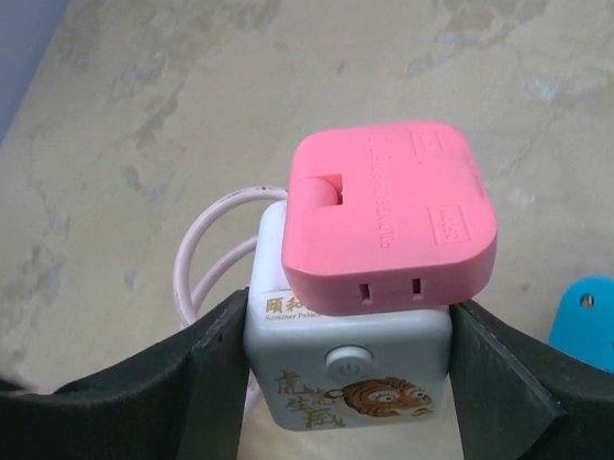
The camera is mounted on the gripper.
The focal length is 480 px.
Operator: Suppose the fingers open to 90mm. Is the brighter pink adapter too wide to slip between them? (yes/no)
Robot: No.
Operator: Within the camera frame, is the plug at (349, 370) situated up or down from the brighter pink adapter?
Robot: down
